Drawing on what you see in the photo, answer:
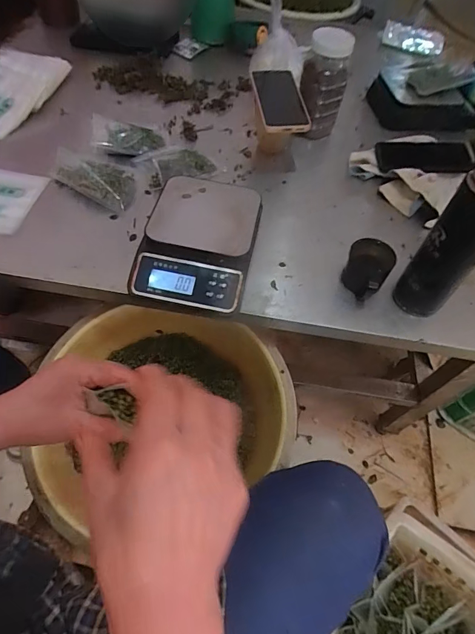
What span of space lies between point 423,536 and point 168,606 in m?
0.488

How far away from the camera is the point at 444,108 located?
83.3 cm

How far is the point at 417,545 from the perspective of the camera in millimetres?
553

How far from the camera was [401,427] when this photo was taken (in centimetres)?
85.3

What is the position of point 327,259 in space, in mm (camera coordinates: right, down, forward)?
(139, -89, 600)

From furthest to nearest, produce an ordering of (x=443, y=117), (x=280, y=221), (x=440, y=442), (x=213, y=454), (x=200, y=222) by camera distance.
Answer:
(x=440, y=442) → (x=443, y=117) → (x=280, y=221) → (x=200, y=222) → (x=213, y=454)

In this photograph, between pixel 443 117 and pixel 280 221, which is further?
pixel 443 117

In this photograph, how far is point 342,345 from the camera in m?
1.016

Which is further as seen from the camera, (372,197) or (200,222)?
(372,197)

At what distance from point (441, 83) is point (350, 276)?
590 millimetres

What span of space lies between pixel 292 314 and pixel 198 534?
1.210 ft

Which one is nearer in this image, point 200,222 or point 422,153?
point 200,222

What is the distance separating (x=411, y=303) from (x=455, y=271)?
74 millimetres

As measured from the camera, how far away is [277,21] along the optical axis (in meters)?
0.774

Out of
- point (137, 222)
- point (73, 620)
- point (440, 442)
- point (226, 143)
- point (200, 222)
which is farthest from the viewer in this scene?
point (440, 442)

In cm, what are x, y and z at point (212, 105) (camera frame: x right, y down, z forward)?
(-5.5, -45.9, 84.3)

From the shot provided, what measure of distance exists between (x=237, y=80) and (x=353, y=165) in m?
0.360

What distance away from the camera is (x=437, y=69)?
33.68 inches

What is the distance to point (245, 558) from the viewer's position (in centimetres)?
38.0

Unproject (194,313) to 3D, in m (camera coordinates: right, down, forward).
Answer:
(-0.059, -0.005, 0.532)

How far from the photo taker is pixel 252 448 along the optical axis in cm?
65.4

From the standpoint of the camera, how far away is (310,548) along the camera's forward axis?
0.382 m

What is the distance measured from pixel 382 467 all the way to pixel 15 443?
2.620 ft
